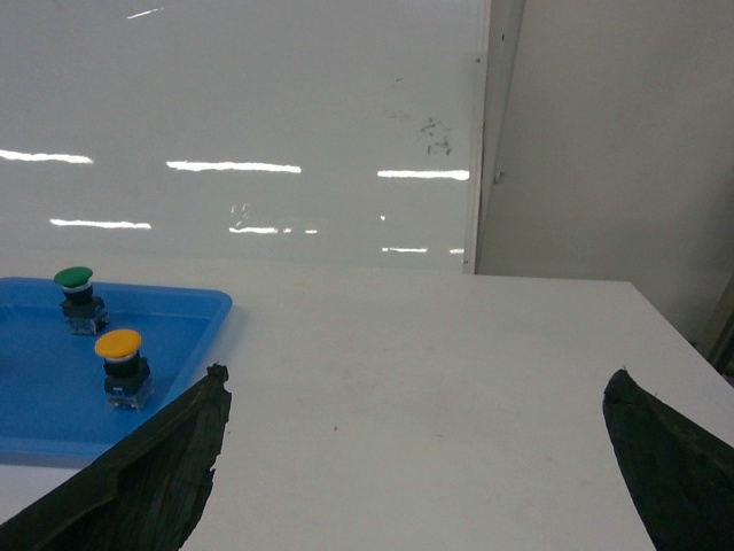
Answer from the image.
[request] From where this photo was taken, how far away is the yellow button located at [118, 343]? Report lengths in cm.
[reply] 41.0 centimetres
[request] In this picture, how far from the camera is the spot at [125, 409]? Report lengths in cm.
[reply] 43.7 centimetres
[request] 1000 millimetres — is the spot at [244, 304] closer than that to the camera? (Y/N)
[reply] Y
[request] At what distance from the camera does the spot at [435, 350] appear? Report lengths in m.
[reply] 0.555 metres
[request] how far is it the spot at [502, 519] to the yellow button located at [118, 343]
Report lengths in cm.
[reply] 36.3 centimetres
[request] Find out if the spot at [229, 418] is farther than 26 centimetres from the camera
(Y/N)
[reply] Y
